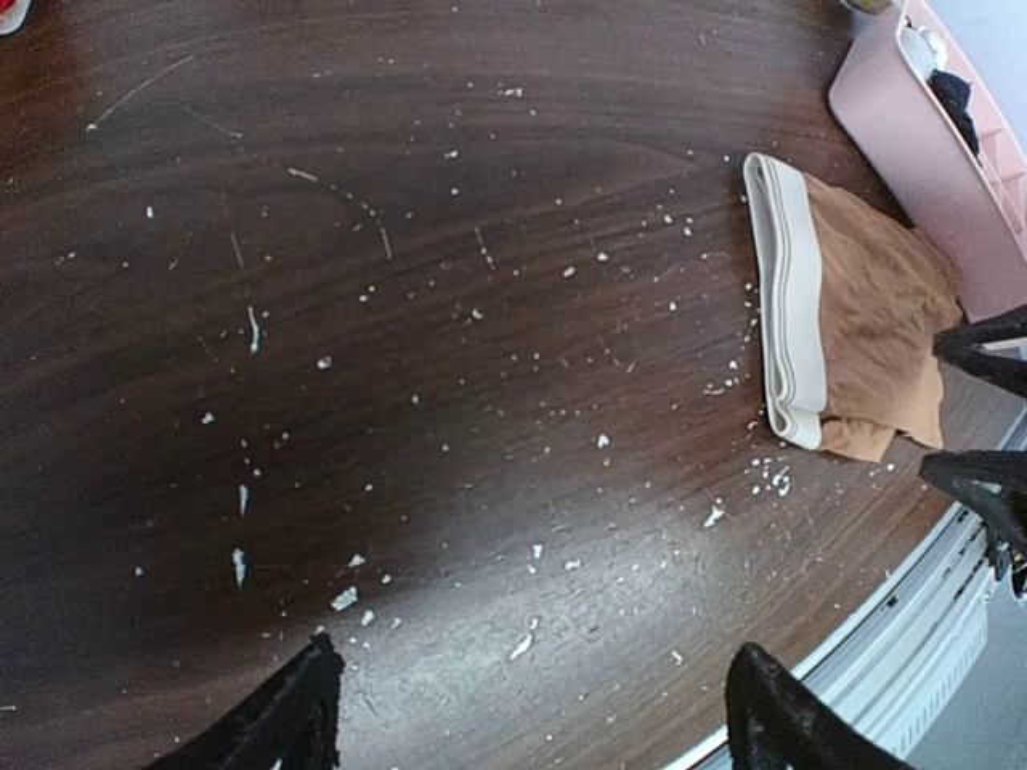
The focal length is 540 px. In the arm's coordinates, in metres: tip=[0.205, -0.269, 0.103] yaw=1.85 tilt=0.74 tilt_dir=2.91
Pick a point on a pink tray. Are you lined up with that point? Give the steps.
Pink tray: at (923, 143)
Going straight down, the gripper lands at: (430, 597)
Offset right in the picture: about 0.323 m
Offset up in the picture: about 0.270 m
Picture right, in the arm's axes = (cos(yaw), sin(yaw)) = (cos(1.85), sin(1.85)) = (-0.276, 0.961)
Picture up, in the arm's axes = (-sin(yaw), cos(yaw)) = (-0.961, -0.276)
Move = offset right * picture right + offset up * picture up = 0.323 * (-0.276, 0.961) + 0.270 * (-0.961, -0.276) = (-0.349, 0.236) m
New position = tip + move = (0.205, -0.269) + (-0.349, 0.236) = (-0.144, -0.033) m
Length of the move = sqrt((-0.349)^2 + 0.236^2) = 0.421 m
Lined up (within 0.02 m)? 0.421 >= 0.02, so no
